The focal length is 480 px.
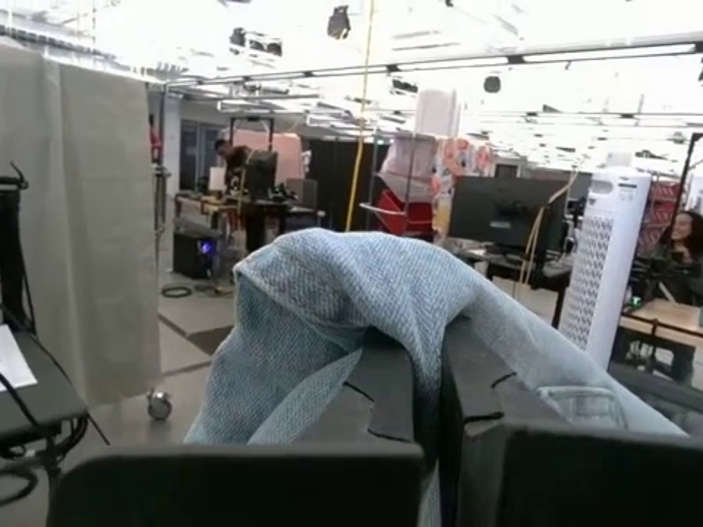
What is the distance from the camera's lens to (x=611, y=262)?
1.423 metres

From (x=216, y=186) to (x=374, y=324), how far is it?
17.000ft

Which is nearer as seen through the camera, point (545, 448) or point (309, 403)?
point (545, 448)

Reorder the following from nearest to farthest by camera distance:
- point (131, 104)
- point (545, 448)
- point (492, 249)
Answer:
point (545, 448) → point (131, 104) → point (492, 249)

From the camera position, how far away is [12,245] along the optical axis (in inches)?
46.00

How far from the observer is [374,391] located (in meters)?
0.071

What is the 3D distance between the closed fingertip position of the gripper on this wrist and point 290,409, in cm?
2.8

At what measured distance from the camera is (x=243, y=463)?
0.034 m

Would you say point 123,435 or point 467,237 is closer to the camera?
point 123,435

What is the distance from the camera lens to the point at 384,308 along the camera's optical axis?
9.3 centimetres

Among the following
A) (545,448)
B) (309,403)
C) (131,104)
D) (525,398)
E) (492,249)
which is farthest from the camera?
(492,249)

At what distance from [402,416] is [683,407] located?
292.6 centimetres

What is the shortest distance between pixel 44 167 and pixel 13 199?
0.844 m

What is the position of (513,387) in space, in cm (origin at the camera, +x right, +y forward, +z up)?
(2.5, 7.2, -1.9)

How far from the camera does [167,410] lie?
2544 millimetres

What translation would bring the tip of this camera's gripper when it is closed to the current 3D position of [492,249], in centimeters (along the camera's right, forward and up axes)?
(91.9, 300.2, 11.1)

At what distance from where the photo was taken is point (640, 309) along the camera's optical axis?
2621 mm

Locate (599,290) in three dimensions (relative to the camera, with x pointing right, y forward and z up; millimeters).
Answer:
(762, 1445, -83)

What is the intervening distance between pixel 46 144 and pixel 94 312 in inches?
28.00

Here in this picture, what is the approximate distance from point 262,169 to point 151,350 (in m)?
2.784

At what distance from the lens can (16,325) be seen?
3.809 ft

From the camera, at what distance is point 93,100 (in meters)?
1.903

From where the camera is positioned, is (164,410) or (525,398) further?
(164,410)

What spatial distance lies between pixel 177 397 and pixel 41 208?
1.371 metres

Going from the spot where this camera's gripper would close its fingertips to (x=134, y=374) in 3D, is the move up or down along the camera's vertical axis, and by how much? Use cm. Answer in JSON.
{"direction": "down", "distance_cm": 51.0}

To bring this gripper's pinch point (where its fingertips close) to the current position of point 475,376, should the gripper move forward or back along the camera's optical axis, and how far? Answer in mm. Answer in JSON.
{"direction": "back", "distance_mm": 34}

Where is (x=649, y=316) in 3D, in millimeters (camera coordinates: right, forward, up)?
(1580, 2486, -283)
